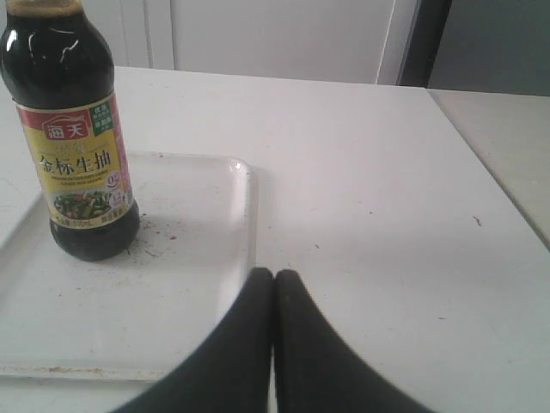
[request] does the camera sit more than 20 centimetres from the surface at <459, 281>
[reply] yes
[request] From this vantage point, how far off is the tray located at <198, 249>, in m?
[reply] I'd estimate 0.359 metres.
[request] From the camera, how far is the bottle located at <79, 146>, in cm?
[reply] 28.9 centimetres.
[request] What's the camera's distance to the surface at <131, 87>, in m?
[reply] 0.653 metres.
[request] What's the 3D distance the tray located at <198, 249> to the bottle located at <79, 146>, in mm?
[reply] It comes to 126 millimetres.
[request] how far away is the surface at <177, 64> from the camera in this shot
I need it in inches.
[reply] Looks like 31.0 inches.
